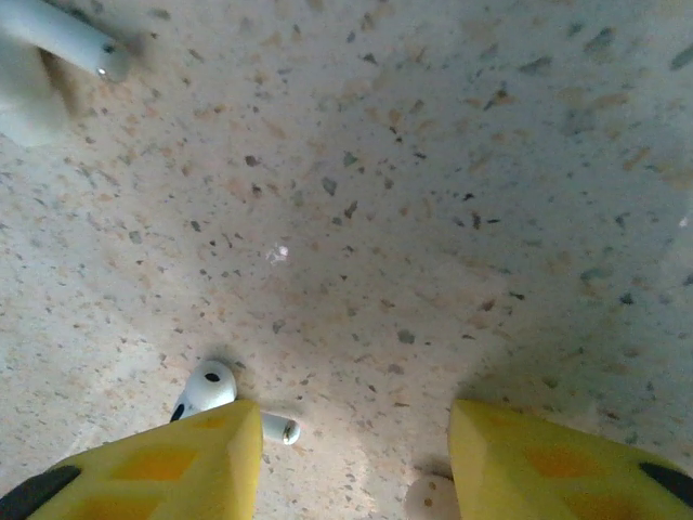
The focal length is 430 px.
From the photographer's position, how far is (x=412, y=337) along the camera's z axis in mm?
82

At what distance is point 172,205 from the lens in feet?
0.270

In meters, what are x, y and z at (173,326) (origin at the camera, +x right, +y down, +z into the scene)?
(-0.044, 0.016, 0.106)

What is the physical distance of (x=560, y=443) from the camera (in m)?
0.070

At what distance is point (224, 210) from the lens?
79 mm

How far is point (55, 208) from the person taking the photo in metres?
0.094

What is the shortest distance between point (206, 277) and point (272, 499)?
9.6cm

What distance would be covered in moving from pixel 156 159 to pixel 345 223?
0.037 meters

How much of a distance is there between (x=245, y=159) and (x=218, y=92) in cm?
1.1

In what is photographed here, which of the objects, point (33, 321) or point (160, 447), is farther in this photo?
point (33, 321)

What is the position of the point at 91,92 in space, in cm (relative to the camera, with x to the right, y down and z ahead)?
(-4.5, -3.0, 7.3)

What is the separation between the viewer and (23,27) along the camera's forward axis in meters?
0.064

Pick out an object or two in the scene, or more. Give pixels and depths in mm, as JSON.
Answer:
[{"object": "pinkish earbud", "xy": [433, 501], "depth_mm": 102}, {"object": "pale stemmed earbud", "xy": [63, 39], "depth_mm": 64}, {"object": "white earbud", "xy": [208, 391], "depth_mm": 103}]

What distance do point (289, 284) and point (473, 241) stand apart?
37 millimetres

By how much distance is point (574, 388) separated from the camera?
77 mm

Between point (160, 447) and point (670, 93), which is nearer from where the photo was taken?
point (670, 93)

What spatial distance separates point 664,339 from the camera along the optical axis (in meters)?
0.065
